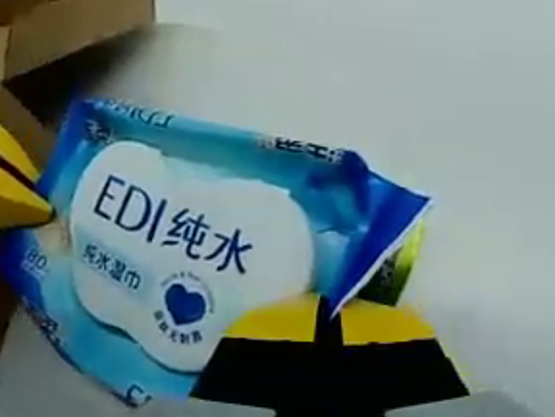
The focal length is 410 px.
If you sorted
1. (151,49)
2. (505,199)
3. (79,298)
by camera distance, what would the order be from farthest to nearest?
1. (151,49)
2. (505,199)
3. (79,298)

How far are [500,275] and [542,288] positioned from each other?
0.074ft

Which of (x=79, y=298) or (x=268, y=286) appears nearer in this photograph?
(x=268, y=286)

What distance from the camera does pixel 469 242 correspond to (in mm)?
178

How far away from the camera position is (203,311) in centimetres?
12.9

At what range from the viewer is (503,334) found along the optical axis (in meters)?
0.156

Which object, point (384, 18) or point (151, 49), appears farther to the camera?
point (151, 49)

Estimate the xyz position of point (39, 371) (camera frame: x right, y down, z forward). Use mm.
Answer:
(-144, 106, 202)

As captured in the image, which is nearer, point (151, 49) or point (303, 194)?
point (303, 194)

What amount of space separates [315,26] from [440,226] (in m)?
0.170

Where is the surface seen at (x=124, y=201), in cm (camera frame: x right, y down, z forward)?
(-6.0, -0.1, 15.2)

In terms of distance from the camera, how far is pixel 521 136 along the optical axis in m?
0.192

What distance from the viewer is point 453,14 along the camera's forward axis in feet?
0.793

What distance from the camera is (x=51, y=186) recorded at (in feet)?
0.565

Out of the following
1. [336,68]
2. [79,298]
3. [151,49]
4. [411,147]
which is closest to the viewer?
[79,298]

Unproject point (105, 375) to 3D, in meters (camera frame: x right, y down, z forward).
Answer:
(-0.067, 0.067, 0.138)

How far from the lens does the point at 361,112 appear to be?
0.225 meters

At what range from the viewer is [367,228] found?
11.6 centimetres

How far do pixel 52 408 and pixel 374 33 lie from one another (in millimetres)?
316

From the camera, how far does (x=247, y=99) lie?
250 millimetres

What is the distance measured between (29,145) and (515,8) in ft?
1.141

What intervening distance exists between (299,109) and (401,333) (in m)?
0.170

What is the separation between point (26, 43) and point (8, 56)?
14 mm
